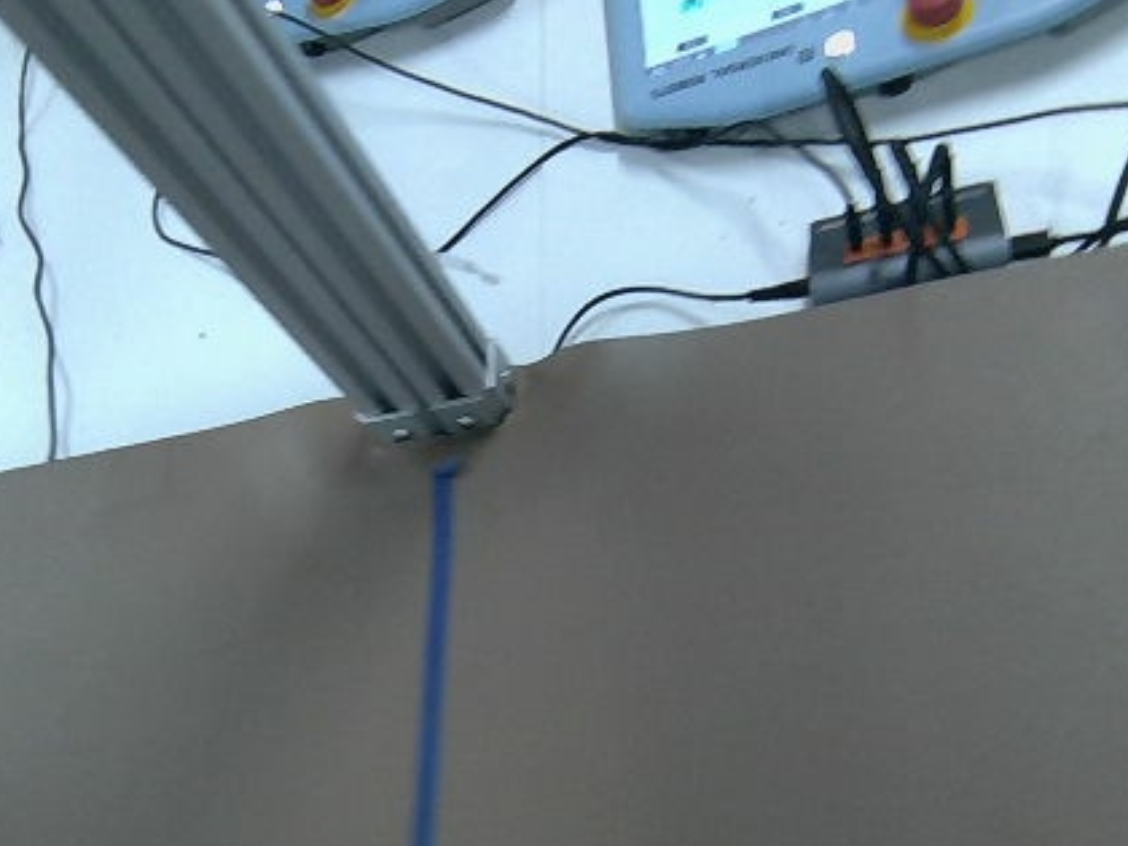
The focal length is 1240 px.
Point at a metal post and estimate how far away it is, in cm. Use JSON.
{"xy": [162, 44], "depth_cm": 37.2}
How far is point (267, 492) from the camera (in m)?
0.605
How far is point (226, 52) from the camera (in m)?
0.374
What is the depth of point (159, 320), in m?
0.828
